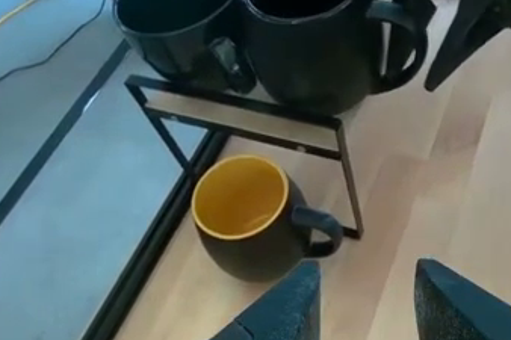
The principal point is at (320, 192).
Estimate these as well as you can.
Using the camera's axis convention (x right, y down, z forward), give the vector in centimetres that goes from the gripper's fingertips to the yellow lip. (-8.5, -1.6, 35.8)
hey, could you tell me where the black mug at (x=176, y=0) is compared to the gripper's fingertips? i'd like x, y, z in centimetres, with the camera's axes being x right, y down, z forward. (-13.4, -18.4, 30.9)
